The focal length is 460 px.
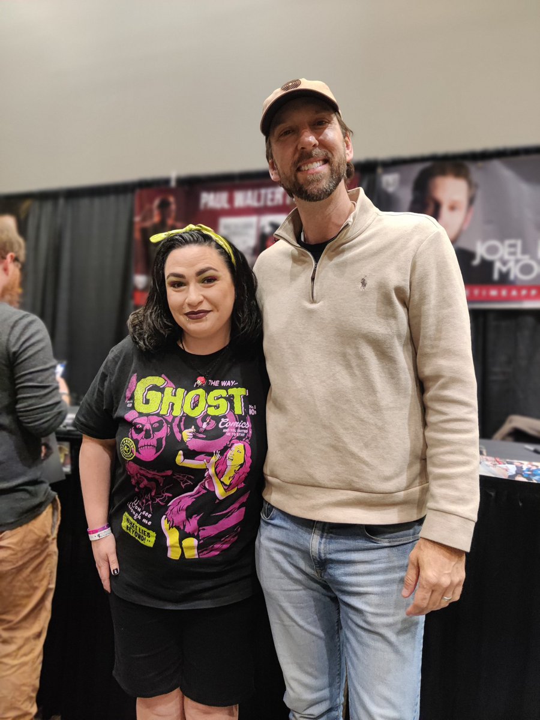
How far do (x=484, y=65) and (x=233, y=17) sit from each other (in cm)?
177

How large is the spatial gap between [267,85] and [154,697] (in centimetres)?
355

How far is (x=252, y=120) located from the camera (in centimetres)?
337

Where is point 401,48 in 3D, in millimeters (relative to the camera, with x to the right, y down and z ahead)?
(841, -1997, 2961)

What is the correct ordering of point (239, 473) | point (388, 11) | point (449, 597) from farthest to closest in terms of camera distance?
point (388, 11) > point (239, 473) > point (449, 597)

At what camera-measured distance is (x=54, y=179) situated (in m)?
3.91

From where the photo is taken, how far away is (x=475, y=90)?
9.41 ft

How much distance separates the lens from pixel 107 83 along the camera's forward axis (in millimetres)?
3678

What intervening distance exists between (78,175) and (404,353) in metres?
3.79

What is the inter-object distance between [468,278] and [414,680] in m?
2.33

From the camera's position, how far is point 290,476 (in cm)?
96

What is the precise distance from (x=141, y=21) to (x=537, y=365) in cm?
372

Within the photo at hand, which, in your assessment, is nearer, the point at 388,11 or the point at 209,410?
the point at 209,410

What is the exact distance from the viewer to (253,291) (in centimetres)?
113

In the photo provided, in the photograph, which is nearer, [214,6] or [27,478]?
[27,478]

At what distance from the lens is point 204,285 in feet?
3.48

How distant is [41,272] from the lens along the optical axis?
12.6 feet

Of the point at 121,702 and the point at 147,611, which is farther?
the point at 121,702

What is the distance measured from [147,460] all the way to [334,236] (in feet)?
2.13

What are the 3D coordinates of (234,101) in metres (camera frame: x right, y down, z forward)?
(-0.26, -1.91, 3.40)

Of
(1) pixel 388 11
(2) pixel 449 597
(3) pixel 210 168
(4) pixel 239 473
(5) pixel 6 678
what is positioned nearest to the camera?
(2) pixel 449 597

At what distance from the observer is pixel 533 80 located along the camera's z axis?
9.12 feet

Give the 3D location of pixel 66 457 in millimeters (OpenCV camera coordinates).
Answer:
(-720, 345, 1631)
